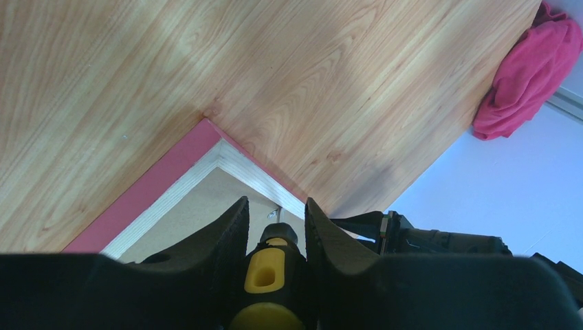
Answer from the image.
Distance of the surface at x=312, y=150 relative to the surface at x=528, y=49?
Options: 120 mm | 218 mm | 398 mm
398 mm
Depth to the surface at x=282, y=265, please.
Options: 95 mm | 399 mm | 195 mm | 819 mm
95 mm
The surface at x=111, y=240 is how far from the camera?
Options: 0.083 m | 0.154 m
0.154 m
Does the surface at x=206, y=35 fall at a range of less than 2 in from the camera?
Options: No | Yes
No
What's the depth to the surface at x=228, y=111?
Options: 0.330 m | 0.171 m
0.171 m
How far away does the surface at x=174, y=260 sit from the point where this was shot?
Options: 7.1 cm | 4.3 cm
7.1 cm
